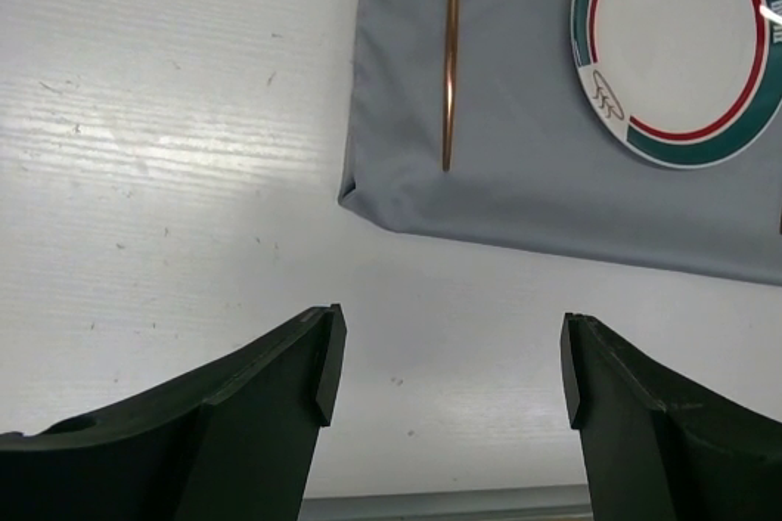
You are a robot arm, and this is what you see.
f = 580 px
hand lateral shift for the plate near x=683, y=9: right by 16.3 centimetres
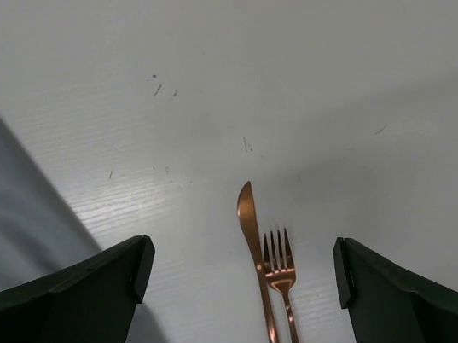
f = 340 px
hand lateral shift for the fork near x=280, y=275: right by 2.8 centimetres
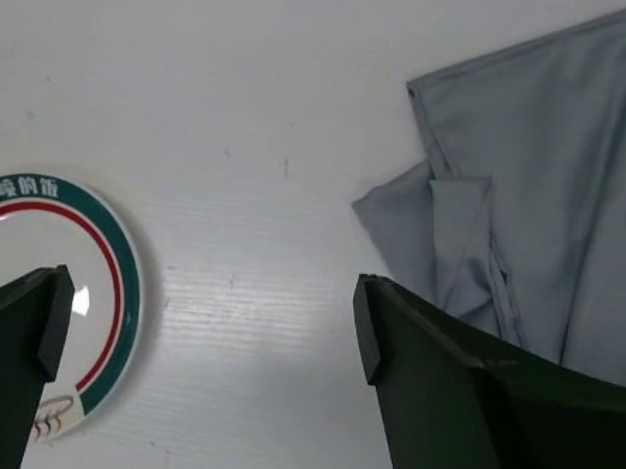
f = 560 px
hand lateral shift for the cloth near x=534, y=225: right by 20.9 centimetres
